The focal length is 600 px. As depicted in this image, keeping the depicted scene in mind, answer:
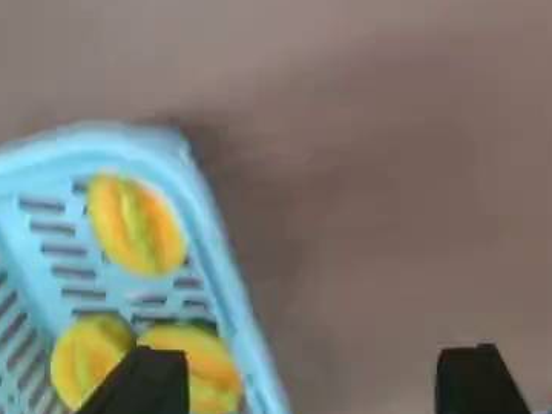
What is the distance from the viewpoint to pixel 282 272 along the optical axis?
1.807 ft

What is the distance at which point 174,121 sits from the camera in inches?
19.64

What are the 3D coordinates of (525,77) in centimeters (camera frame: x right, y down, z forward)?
(21.6, -11.3, 48.8)

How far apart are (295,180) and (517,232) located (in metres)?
0.218

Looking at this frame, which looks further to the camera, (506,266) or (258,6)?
(506,266)

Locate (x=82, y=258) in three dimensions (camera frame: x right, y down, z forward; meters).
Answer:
(-0.164, 0.043, 0.538)

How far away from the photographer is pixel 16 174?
329 millimetres

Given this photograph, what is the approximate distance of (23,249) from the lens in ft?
1.747

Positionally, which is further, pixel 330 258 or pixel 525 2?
pixel 330 258

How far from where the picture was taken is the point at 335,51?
48.0 cm

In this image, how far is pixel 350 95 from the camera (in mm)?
493

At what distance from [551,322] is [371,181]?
0.247m

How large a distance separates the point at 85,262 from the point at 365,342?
267 mm

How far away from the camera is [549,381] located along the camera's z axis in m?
0.605

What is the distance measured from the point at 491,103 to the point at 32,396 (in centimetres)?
45.2

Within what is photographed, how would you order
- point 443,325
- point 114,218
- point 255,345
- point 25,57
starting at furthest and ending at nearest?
point 443,325, point 25,57, point 114,218, point 255,345

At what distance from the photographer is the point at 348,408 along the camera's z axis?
0.608 meters

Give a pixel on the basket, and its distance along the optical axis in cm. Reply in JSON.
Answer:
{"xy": [227, 290], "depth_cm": 35.6}
